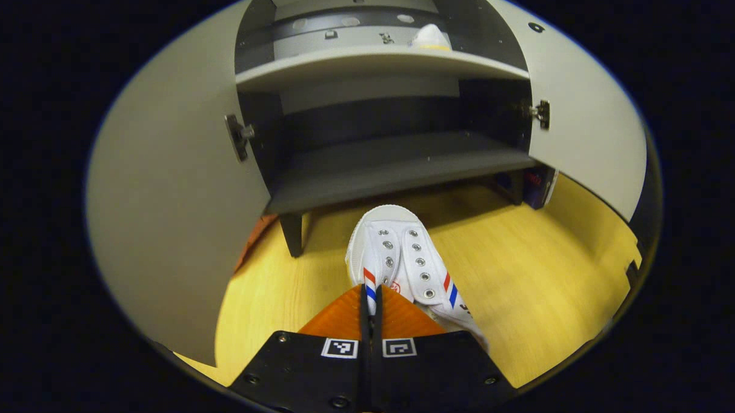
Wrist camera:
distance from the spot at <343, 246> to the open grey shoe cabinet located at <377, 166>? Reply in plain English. That's roughly 163 millimeters.
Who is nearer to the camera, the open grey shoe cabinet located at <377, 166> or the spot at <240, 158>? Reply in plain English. Should be the spot at <240, 158>.
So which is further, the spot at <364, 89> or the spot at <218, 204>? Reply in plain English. The spot at <364, 89> is the more distant one.
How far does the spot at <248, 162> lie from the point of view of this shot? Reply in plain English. 185 millimeters.
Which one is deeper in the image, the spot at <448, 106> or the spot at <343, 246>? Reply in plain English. The farther one is the spot at <448, 106>.
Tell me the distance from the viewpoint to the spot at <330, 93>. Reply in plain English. About 349 millimeters from the camera.
